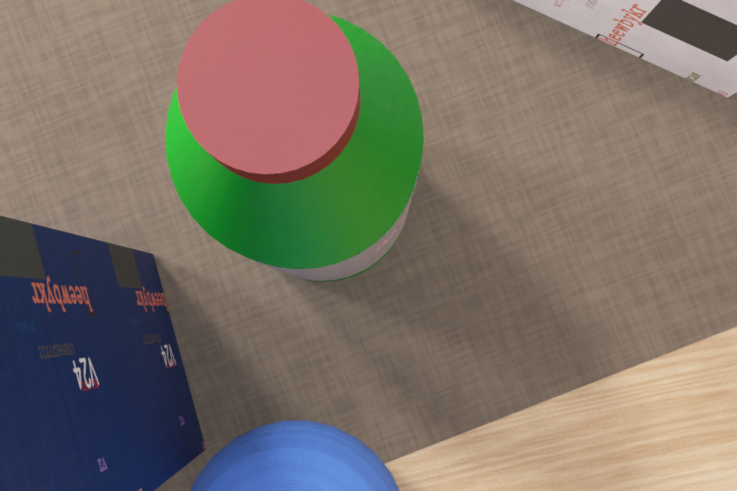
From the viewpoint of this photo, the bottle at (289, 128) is 16.7 cm away.
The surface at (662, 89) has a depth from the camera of 33.9 cm.
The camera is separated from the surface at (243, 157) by 16.7 cm.
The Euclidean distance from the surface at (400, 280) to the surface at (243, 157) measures 17.4 cm.
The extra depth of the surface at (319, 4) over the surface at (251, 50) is 17.4 cm.
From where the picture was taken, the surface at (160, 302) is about 32.7 cm away.
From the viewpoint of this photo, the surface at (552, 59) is 34.0 cm away.
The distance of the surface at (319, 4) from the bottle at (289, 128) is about 18.6 cm.
